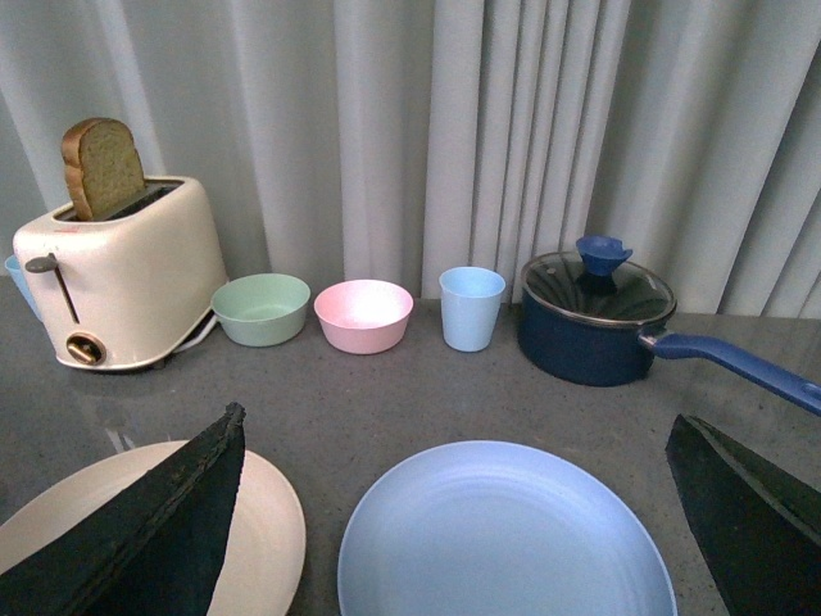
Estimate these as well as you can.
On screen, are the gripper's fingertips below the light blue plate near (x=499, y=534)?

no

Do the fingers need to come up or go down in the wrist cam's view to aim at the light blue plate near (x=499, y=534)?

down

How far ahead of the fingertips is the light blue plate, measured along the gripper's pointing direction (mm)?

177 mm

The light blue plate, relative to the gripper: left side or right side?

right

